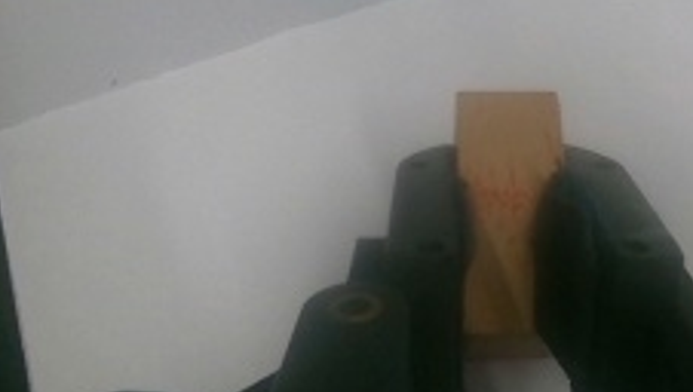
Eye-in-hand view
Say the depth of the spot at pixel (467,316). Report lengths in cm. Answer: 8.7 cm
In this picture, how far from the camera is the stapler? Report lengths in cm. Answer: I don't see a stapler.
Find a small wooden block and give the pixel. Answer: (507,130)
